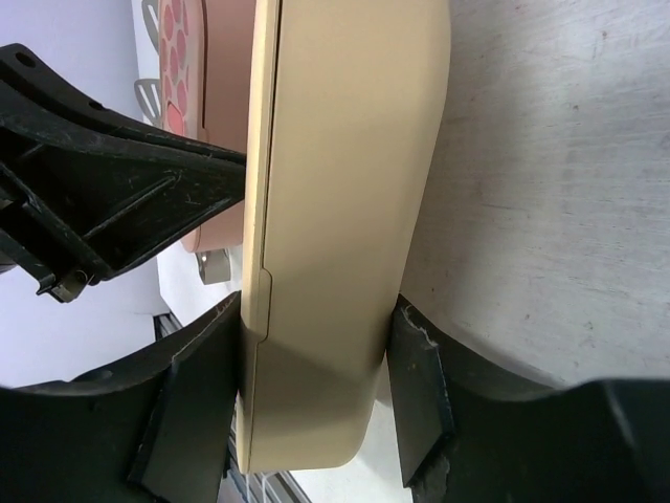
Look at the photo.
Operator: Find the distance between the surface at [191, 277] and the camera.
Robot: Roughly 53.0 cm
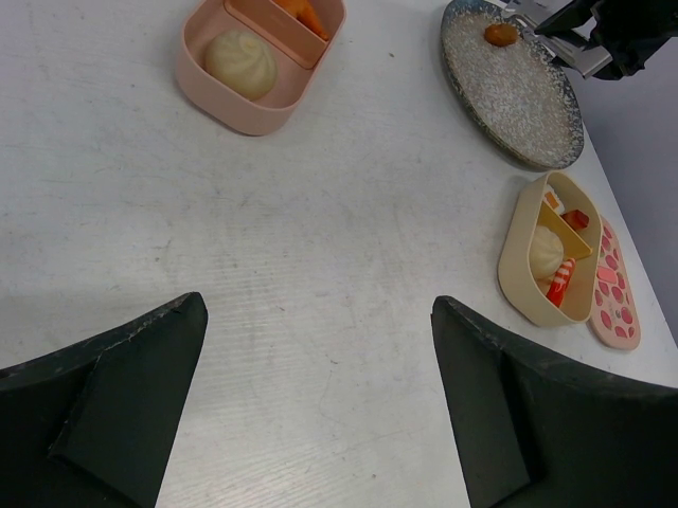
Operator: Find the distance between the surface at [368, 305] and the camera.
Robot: Roughly 35.0 cm
